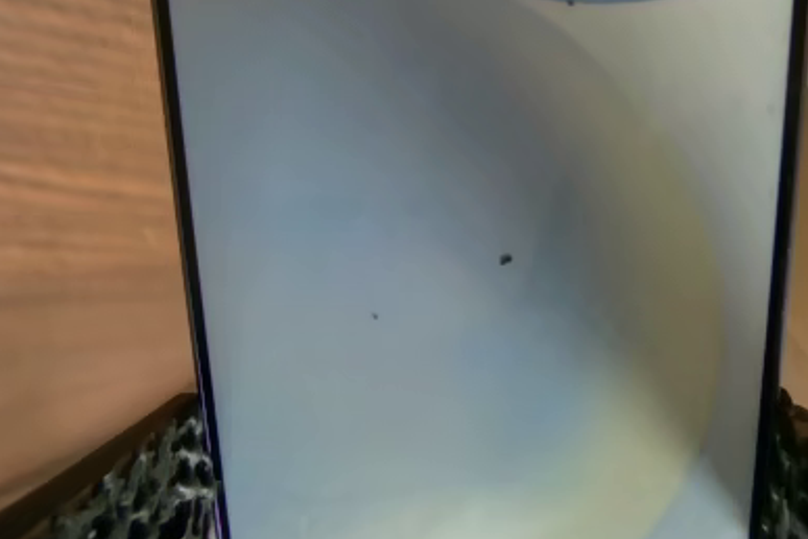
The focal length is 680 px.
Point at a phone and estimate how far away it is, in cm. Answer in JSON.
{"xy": [483, 3], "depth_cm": 7.6}
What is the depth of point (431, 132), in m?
0.079
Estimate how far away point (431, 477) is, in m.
0.089
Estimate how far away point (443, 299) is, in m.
0.083
